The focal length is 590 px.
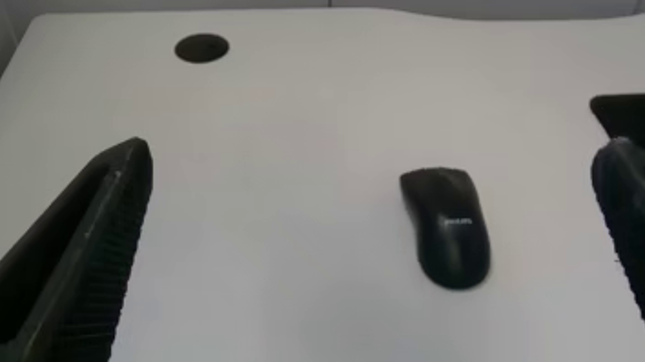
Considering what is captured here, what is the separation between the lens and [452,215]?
43.5 cm

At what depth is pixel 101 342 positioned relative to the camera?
0.093 meters

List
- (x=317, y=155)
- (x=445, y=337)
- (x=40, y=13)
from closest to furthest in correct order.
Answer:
(x=445, y=337)
(x=317, y=155)
(x=40, y=13)

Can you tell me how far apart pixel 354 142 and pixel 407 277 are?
153mm

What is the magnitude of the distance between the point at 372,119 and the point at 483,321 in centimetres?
23.0

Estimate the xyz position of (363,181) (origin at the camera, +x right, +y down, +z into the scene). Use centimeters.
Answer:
(3.5, 0.0, 50.6)

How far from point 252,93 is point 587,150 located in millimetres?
324

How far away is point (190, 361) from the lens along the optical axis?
38.5 cm

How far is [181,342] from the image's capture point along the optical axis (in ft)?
1.294

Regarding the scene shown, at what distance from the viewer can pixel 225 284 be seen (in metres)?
0.428

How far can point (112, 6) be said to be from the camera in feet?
2.383

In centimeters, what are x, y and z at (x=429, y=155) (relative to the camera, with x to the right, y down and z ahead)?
(9.6, -2.3, 53.2)

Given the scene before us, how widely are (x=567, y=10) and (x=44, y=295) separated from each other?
803mm

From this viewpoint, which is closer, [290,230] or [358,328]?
[358,328]

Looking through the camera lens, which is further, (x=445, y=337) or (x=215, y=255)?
(x=215, y=255)

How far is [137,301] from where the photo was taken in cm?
41.7

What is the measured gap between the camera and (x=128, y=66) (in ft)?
2.026

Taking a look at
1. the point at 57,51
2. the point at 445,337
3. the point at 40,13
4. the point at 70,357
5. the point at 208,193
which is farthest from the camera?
the point at 40,13

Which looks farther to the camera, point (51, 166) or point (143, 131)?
point (143, 131)

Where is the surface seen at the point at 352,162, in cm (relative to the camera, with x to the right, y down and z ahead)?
(2.7, -1.6, 52.1)

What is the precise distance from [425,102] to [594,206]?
187 mm

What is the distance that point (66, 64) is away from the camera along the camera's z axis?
0.618 metres
